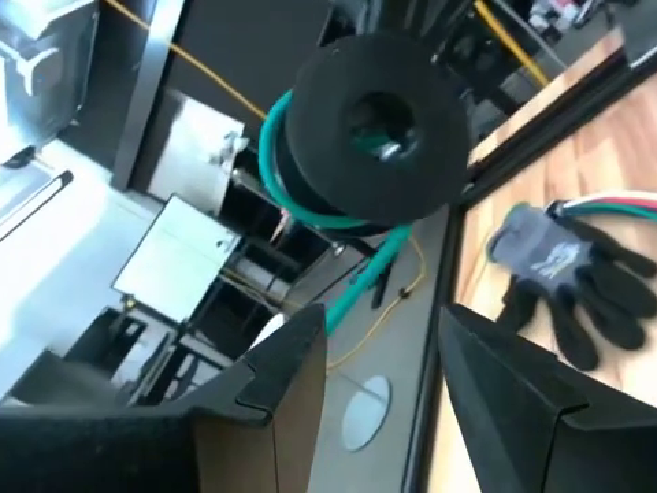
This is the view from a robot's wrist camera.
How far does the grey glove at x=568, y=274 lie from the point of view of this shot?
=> Depth: 15.6 in.
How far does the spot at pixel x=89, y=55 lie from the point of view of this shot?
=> Depth: 153.4 in.
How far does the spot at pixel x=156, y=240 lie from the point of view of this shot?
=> Depth: 168.5 in.
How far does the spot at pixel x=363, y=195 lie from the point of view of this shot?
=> Depth: 5.9 in.
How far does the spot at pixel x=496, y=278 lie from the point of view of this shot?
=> Depth: 20.5 in.
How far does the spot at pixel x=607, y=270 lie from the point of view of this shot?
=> Depth: 14.2 in.
